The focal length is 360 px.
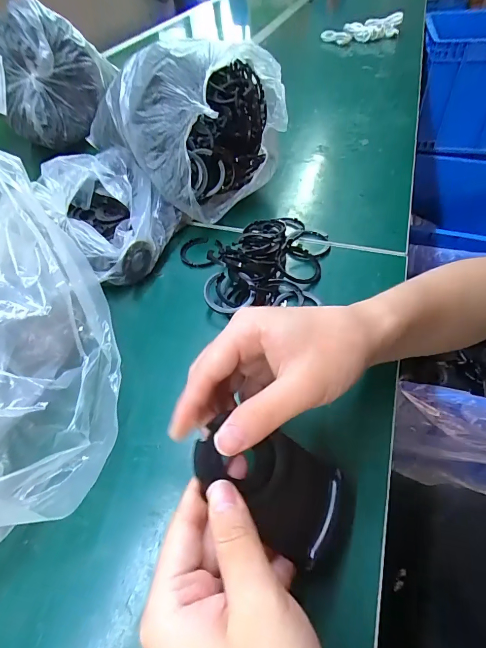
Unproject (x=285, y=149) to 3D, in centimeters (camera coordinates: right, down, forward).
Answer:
(6.9, -28.3, 57.6)

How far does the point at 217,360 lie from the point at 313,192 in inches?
14.90

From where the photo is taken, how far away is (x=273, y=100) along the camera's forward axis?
1.445ft

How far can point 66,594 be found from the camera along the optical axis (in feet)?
0.71

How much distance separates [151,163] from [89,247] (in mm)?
126

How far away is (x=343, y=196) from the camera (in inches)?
19.01

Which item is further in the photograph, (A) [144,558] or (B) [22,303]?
(B) [22,303]

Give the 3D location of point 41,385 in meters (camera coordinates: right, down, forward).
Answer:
(-0.151, 0.046, 0.266)

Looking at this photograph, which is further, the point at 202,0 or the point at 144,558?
the point at 202,0

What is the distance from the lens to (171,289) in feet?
1.30

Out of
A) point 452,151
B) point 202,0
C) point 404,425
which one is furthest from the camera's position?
point 202,0

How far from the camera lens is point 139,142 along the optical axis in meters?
0.40

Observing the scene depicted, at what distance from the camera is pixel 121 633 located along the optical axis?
0.664ft

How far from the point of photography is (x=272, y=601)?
0.14m

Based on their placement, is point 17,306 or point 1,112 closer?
point 17,306

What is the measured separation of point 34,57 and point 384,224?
538 mm

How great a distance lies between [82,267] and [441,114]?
1.22 meters

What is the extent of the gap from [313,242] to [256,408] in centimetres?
28.5

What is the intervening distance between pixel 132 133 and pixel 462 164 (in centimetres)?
114.5

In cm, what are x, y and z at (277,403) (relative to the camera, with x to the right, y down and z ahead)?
(1.8, 4.2, 18.7)

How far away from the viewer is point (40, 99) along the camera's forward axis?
0.54 m

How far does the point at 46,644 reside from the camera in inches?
7.94

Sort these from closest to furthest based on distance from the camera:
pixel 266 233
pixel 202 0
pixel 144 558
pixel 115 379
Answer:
pixel 144 558 < pixel 115 379 < pixel 266 233 < pixel 202 0
